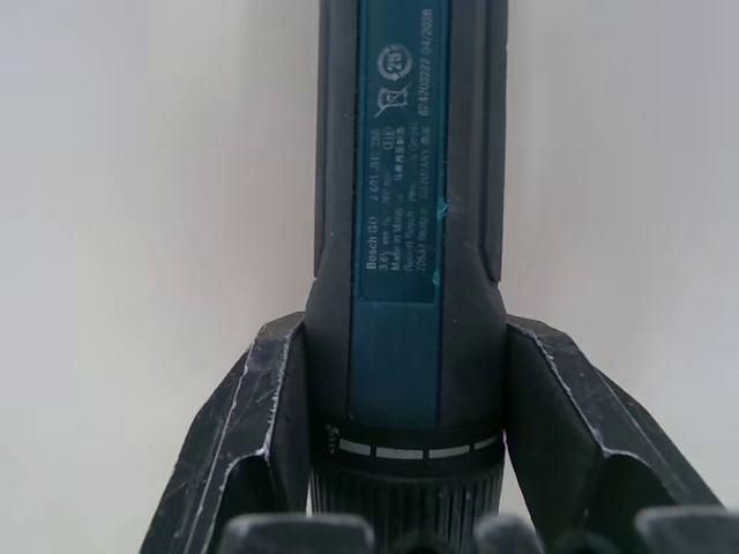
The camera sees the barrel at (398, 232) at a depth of 7.2 cm.
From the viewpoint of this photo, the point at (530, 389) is 7.4 cm away.
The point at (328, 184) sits 7.5 cm from the camera.
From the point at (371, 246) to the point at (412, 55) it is 3.0 cm.
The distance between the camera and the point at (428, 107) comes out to 7.1 cm.
